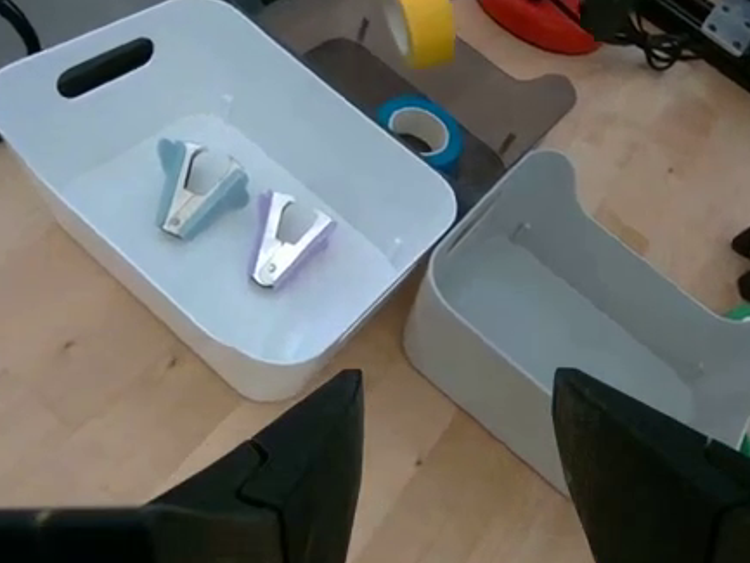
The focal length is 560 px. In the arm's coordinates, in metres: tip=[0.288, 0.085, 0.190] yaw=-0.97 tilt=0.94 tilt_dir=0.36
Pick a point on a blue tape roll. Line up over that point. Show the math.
Blue tape roll: pixel (421, 129)
Spot straight below the gripper: (304, 536)
Gap right in the picture ≈ 0.053 m
Gap up in the picture ≈ 0.262 m
Picture right, in the arm's axes = (cos(yaw), sin(yaw)) = (cos(-0.97), sin(-0.97)) = (0.565, -0.825)
Picture up, in the arm's axes = (-sin(yaw), cos(yaw)) = (0.825, 0.565)
Move = gap right × picture right + gap up × picture up = 0.053 × (0.565, -0.825) + 0.262 × (0.825, 0.565) = (0.246, 0.104) m
Goal = tip + move = (0.288, 0.085) + (0.246, 0.104) = (0.534, 0.189) m
Distance to move = √(0.246² + 0.104²) = 0.267 m
Lined up before moving (within 0.02 m)? 0.267 ≥ 0.02, so no
